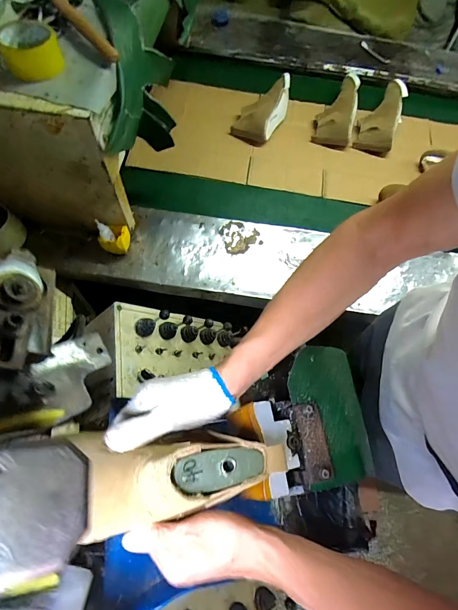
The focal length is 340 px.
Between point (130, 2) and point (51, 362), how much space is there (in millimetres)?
805

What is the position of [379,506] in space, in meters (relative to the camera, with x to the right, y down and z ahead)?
(0.607, 0.814, 1.316)

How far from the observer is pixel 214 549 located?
0.314 m

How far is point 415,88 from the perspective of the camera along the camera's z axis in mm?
1177

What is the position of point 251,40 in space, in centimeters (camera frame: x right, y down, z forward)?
(9.5, -107.0, 137.6)

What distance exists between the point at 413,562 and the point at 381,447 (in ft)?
3.205

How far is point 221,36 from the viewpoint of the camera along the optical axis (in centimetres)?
129.0

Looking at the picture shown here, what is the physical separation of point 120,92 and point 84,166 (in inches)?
6.35

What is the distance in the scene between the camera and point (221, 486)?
311mm

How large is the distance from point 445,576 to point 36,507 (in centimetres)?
158.9

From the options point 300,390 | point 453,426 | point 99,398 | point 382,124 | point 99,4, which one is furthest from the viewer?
point 382,124

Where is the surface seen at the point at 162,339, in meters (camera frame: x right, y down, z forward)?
(-0.146, 0.078, 0.745)

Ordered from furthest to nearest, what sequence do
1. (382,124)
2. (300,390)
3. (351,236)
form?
(382,124) > (300,390) > (351,236)

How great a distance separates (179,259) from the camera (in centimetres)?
88.0

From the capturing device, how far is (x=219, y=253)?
89.8 cm

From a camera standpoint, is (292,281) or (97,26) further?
(97,26)

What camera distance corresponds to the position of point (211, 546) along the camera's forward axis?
1.031ft

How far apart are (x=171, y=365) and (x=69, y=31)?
27.51 inches

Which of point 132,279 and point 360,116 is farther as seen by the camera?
point 360,116

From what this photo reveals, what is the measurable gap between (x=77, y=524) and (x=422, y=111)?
1.502 m

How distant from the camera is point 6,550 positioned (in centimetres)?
11.9

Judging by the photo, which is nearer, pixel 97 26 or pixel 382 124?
pixel 97 26

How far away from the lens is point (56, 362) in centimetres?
39.7
